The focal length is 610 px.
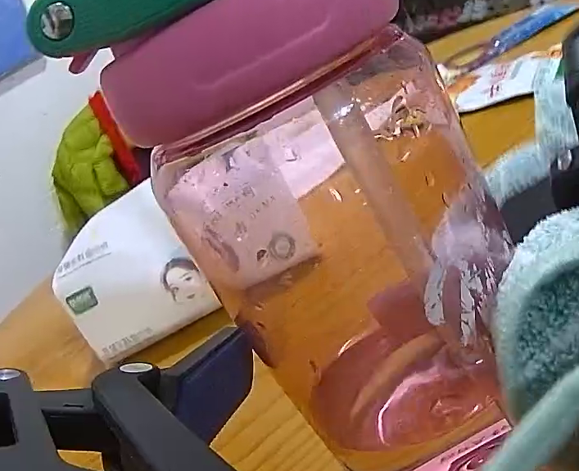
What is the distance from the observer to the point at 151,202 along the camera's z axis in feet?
1.504

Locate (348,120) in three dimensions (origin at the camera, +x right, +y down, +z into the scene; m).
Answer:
(0.011, -0.023, 0.118)

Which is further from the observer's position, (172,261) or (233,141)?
(172,261)

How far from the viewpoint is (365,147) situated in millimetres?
120

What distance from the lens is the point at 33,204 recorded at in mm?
1868

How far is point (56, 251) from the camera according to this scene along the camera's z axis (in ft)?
6.292

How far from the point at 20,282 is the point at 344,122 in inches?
77.91

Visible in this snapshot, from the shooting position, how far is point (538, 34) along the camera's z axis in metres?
0.665

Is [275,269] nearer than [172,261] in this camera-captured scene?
Yes

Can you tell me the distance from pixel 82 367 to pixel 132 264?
4.55 inches

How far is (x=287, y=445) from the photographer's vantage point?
26.8 cm

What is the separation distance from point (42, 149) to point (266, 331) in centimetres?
192.4

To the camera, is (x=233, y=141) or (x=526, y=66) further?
(x=526, y=66)

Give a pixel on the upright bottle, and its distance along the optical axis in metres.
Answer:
(333, 203), 0.123 metres

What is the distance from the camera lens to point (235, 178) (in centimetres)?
12.5

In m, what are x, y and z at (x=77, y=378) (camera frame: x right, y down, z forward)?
(-0.176, 0.116, 0.467)

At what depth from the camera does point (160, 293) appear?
43.7cm

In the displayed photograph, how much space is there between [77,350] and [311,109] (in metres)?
0.469
